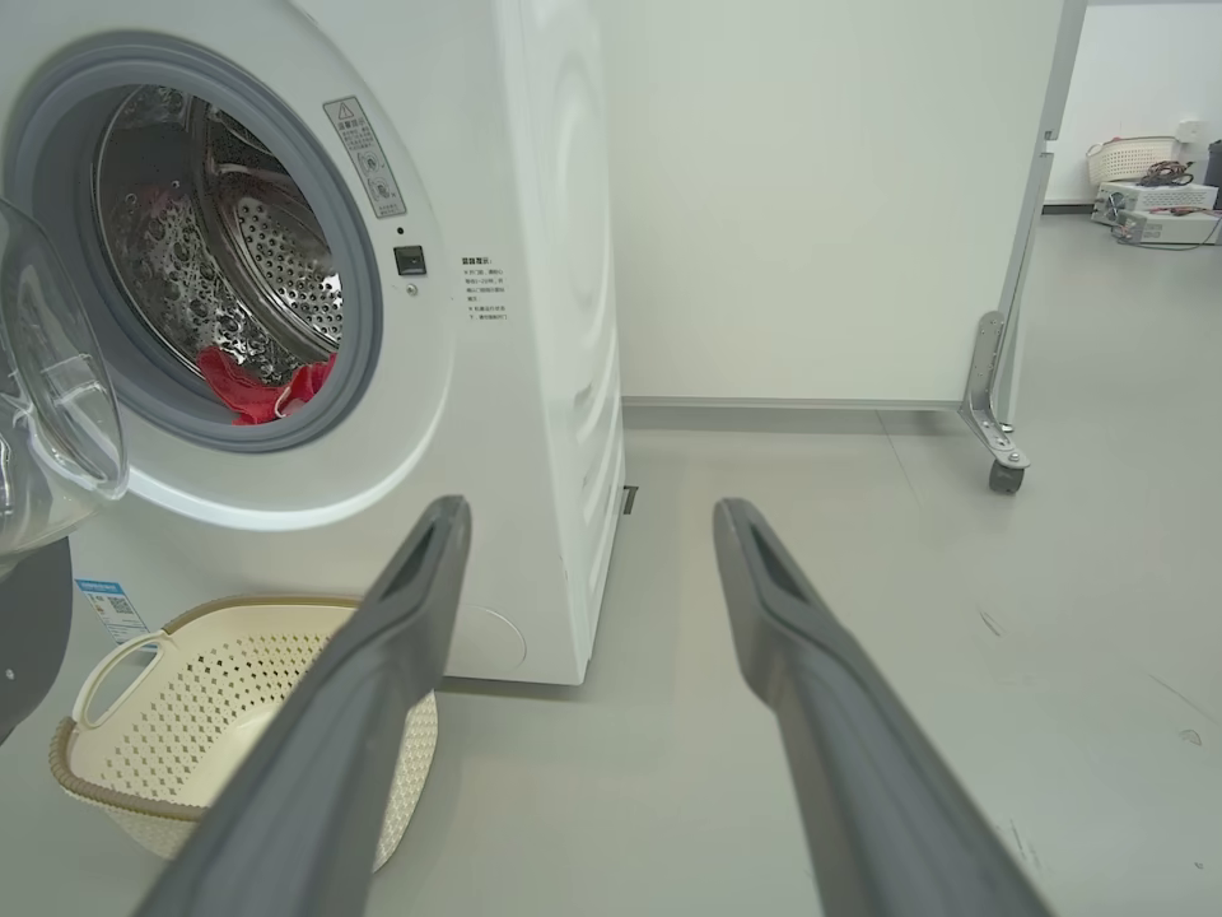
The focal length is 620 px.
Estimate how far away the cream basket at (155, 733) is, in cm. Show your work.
True size ≈ 23.1 cm
Edges: (101, 808), (253, 599)
Apparent size = sqrt((253 - 101)^2 + (808 - 599)^2) = 258 px
Distance from the camera = focal length * true size / apparent size = 620 * 23.1 / 258 = 55.5 cm
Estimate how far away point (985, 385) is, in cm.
101.5
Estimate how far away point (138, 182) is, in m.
0.60
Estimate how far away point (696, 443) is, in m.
1.16
